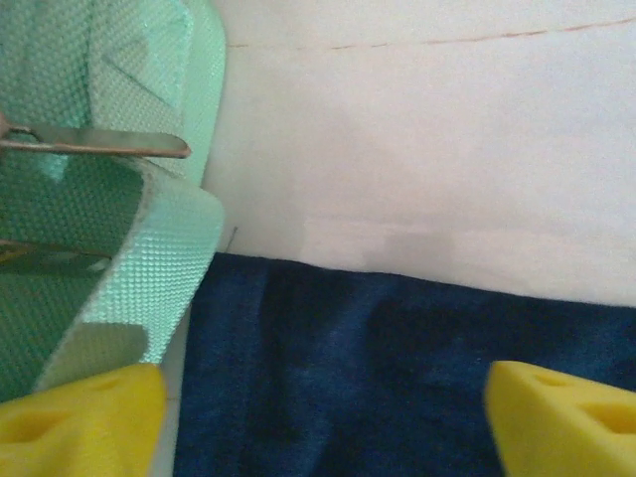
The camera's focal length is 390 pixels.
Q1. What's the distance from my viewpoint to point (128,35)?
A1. Estimated at 8.5 cm.

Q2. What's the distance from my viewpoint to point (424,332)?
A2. Estimated at 11.7 cm.

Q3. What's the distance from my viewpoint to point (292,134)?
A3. Estimated at 13.0 cm.

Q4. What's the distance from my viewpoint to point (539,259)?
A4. Estimated at 11.1 cm.

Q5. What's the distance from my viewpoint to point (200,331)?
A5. Estimated at 13.1 cm.

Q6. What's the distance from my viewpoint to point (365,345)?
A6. Estimated at 12.1 cm.

